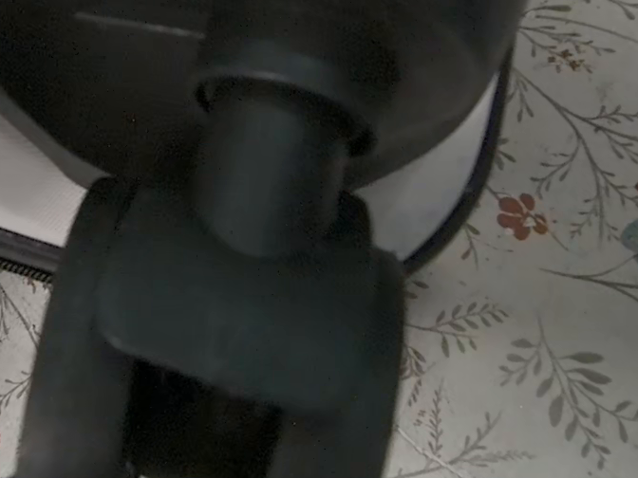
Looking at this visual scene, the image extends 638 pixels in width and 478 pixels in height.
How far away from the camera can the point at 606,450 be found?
0.282 m

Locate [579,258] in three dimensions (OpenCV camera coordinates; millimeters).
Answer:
(101, 5, 290)

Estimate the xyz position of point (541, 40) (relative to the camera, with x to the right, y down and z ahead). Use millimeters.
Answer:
(95, -84, 301)

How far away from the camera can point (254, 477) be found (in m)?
0.073

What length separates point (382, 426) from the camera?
0.069 metres

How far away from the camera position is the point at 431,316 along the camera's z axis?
0.286 metres

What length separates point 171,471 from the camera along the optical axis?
7.7 cm

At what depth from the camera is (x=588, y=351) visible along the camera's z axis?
28.6cm

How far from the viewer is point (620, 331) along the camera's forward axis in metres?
0.287

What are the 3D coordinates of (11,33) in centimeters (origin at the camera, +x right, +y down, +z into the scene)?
(-3.6, -2.2, 6.8)

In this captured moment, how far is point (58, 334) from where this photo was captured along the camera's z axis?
0.065 m

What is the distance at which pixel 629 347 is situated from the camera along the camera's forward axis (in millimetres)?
286
